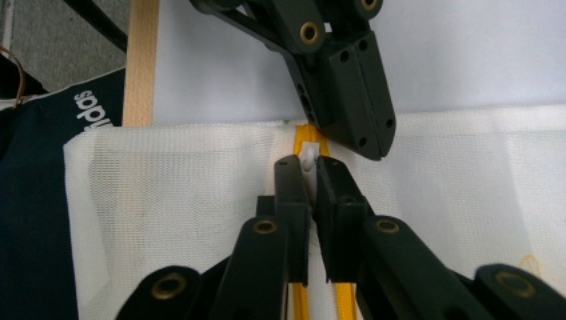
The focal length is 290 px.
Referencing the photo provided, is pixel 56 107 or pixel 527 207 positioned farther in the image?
pixel 56 107

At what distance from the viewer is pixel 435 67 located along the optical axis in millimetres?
117

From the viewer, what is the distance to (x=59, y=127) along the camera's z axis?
6.17 inches

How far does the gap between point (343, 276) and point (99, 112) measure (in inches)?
6.21

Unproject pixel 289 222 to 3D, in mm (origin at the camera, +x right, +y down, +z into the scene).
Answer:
(2, 13, 63)

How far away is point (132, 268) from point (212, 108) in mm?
67

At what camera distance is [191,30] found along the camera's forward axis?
11.8 centimetres

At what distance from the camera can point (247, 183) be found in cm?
11.0

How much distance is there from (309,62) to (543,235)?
0.106 m

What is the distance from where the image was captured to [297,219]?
6.3cm

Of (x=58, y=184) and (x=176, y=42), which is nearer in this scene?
(x=176, y=42)

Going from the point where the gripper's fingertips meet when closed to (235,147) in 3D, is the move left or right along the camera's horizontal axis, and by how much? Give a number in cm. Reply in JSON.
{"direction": "left", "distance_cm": 2.7}

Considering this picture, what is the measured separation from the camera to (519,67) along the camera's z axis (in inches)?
4.61

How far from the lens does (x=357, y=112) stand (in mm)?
83

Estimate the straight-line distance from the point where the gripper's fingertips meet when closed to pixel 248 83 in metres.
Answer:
0.045

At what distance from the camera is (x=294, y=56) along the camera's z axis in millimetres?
78

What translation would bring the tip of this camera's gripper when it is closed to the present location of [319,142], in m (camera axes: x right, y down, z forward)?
(0.005, -0.015, -0.004)

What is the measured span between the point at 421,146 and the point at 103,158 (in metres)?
0.122

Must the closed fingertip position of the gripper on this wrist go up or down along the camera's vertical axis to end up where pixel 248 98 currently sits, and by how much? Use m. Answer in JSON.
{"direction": "up", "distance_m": 0.033}

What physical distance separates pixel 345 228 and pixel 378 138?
1.50 inches

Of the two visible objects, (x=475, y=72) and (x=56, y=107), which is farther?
(x=56, y=107)

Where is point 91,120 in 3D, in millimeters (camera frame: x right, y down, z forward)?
(-104, -22, 157)

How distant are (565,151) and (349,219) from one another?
0.344 feet

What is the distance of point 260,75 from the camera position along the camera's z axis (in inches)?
4.58

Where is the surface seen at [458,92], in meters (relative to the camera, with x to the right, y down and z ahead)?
(0.071, -0.027, 0.115)
